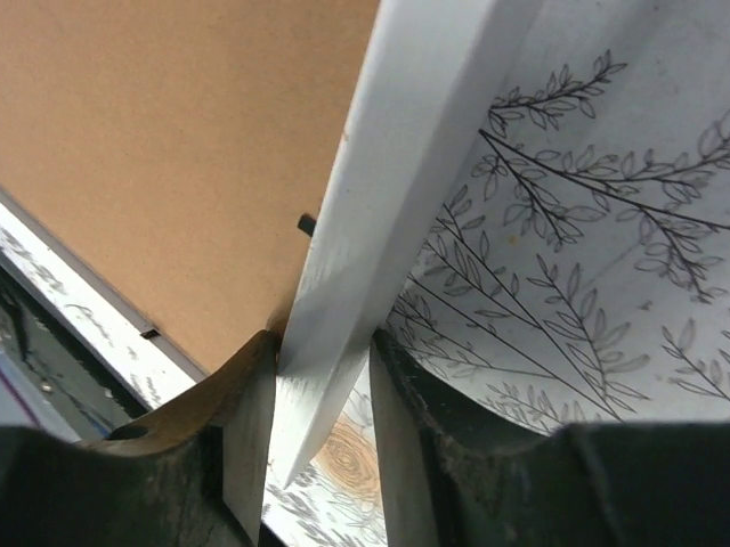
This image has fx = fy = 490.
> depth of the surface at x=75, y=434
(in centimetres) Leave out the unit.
41.3
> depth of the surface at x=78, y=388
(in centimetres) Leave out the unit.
34.7
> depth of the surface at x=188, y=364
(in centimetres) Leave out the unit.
23.5
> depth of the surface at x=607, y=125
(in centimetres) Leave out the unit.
9.5
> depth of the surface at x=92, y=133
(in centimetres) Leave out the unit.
19.3
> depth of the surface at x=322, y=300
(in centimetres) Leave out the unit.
11.9
